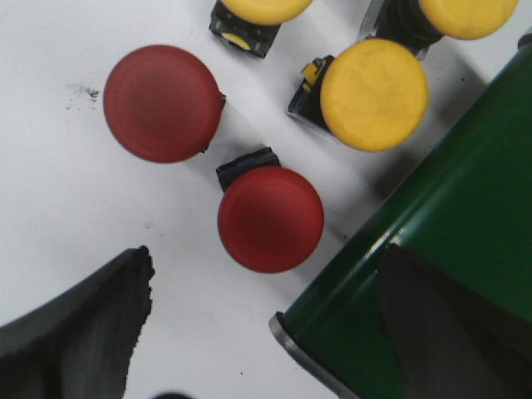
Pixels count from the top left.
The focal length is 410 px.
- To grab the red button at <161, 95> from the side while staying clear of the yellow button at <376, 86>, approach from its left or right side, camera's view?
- Left.
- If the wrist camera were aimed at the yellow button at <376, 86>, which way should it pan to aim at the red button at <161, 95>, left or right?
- Left.
